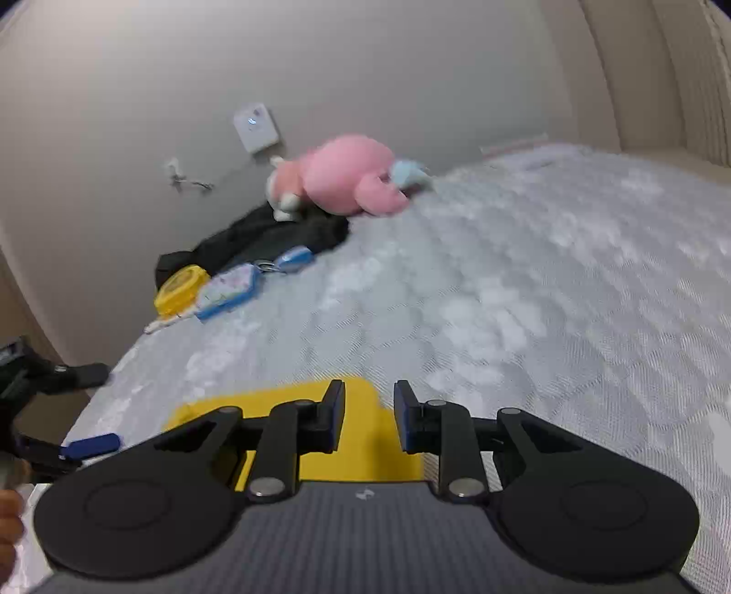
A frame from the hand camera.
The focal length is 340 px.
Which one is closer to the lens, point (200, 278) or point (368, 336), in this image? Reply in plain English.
Looking at point (200, 278) and point (368, 336), what sits nearer the lens is point (368, 336).
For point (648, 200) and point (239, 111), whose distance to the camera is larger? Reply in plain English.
Measured from the camera, the farther of point (648, 200) and point (239, 111) is point (239, 111).
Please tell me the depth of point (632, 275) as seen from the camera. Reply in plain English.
From where the picture was taken, point (632, 275) is about 29.5cm away.
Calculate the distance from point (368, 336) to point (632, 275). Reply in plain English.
Point (368, 336) and point (632, 275) are 32.2cm apart.
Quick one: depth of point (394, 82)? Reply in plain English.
Point (394, 82) has a depth from the camera of 95.9cm.
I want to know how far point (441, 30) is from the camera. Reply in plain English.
Looking through the camera, point (441, 30) is about 84.5cm away.
